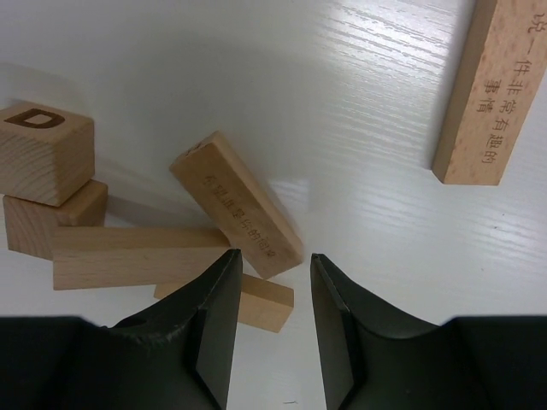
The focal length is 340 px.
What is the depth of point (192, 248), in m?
0.153
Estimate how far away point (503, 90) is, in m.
0.122
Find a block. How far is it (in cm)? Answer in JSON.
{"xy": [46, 141], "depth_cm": 12.2}
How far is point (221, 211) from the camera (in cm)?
14.8
